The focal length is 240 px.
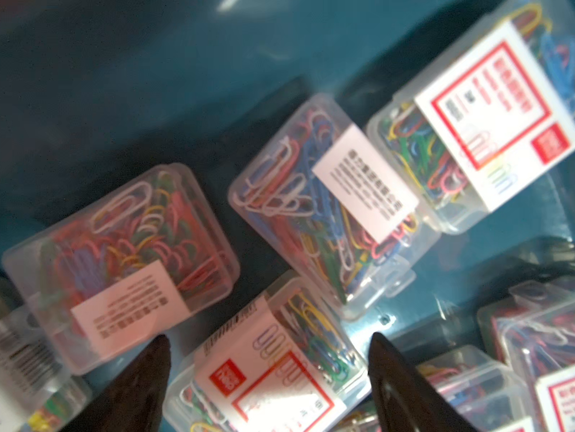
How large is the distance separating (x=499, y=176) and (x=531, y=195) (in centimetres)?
4.5

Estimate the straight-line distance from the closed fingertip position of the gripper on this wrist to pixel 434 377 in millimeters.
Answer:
79

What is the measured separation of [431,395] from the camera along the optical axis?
70mm

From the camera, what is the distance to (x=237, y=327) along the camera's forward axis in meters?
0.094

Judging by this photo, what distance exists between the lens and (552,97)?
0.293 ft

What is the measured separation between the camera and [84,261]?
82 millimetres

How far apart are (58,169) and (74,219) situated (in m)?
0.029

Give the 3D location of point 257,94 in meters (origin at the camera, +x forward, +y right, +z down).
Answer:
(0.098, -0.013, -0.047)

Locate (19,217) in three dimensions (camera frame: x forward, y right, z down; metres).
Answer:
(0.094, -0.114, 0.001)

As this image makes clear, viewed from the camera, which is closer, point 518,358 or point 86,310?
point 86,310

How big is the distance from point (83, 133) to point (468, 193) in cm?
15.2

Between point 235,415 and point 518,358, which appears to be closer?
point 235,415

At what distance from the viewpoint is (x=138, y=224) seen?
0.274ft

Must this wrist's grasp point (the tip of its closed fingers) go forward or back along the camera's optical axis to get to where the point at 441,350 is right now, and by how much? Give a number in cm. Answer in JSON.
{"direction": "forward", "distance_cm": 3.1}

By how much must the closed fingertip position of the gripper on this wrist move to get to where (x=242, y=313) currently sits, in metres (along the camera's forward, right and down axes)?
(0.003, -0.012, -0.010)

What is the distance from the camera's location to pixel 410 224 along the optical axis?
9.3cm

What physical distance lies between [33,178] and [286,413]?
0.442ft

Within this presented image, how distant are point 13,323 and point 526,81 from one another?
0.694 ft

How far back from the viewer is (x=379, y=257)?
0.305ft

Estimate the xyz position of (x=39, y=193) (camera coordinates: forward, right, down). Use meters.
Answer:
(0.094, -0.105, -0.009)

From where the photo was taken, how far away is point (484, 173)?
0.091 meters

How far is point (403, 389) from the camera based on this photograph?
0.248 ft

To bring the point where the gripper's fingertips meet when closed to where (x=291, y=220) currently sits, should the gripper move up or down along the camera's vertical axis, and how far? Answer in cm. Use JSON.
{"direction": "up", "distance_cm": 4.6}
